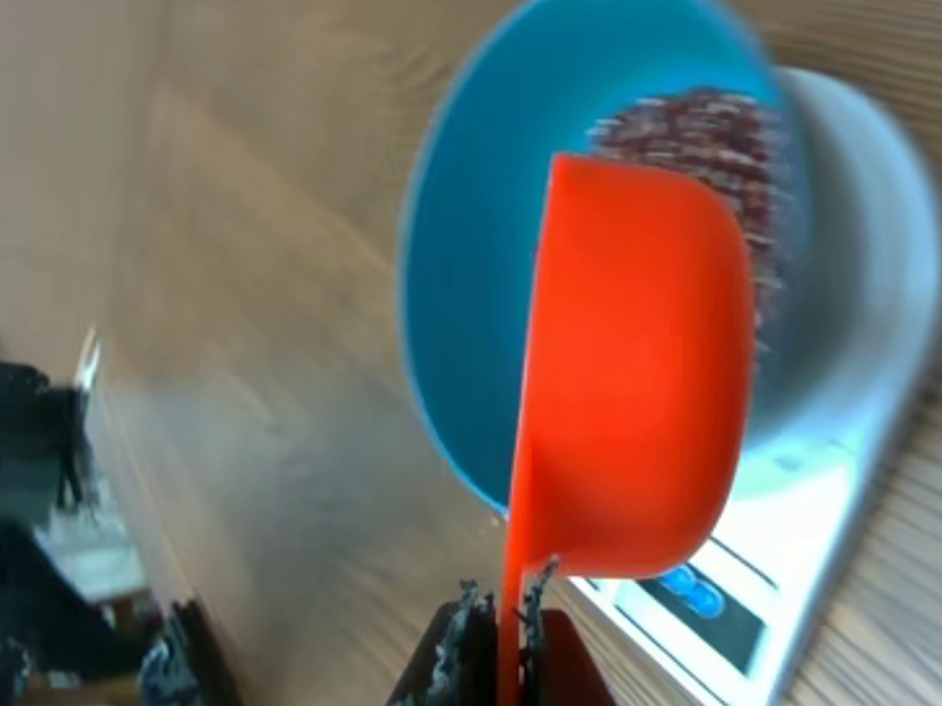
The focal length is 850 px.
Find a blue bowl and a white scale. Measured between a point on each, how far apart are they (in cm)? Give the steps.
Blue bowl: pixel (621, 37), depth ≈ 27.8 cm
White scale: pixel (720, 619), depth ≈ 30.1 cm
Offset across the image ≈ 20.4 cm
Depth offset = 30.1 - 27.8 = 2.3 cm
Distance = sqrt(offset across the image^2 + depth offset^2) = sqrt(20.4^2 + 2.3^2) = 20.5 cm
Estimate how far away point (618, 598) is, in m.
0.34
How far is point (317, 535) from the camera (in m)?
0.56
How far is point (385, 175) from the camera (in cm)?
52.9
